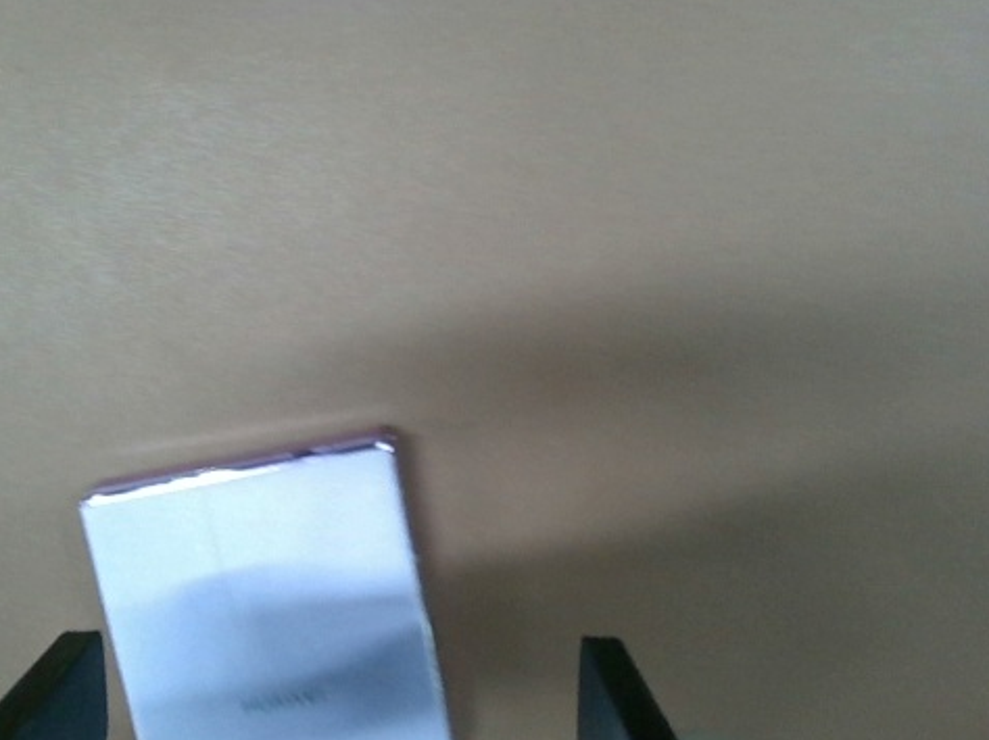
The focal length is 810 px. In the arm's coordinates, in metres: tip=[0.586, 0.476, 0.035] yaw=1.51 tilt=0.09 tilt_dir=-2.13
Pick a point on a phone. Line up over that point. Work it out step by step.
Phone: at (261, 584)
Spot straight below the gripper: (363, 613)
Offset right in the image ≈ -0.024 m
Offset up in the image ≈ 0.008 m
Image right, in the arm's axes = (cos(yaw), sin(yaw)) = (cos(1.51), sin(1.51)) = (0.061, 0.998)
Image up, in the arm's axes = (-sin(yaw), cos(yaw)) = (-0.998, 0.061)
Move = offset right × image right + offset up × image up = -0.024 × (0.061, 0.998) + 0.008 × (-0.998, 0.061) = (-0.009, -0.023) m
Target = tip + move = (0.586, 0.476) + (-0.009, -0.023) = (0.577, 0.453) m
Distance to move = √((-0.009)² + (-0.023)²) = 0.025 m
Lined up already (within 0.02 m)? 0.025 ≥ 0.02, so no
